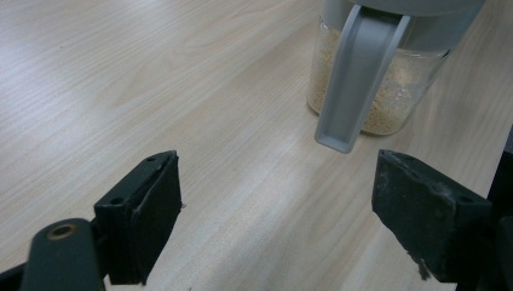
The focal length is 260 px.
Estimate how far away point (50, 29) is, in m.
0.276
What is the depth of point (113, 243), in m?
0.065
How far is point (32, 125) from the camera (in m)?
0.196
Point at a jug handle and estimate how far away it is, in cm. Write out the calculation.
Pixel: (373, 32)
Opposite edges: (333, 65), (379, 86)
Size in the image = √((379 − 333)² + (86 − 65)²) = 51 px
Physical size ≈ 2.3 cm
Depth = focal length × physical size / size in the image = 260 × 2.3 / 51 = 11.7 cm
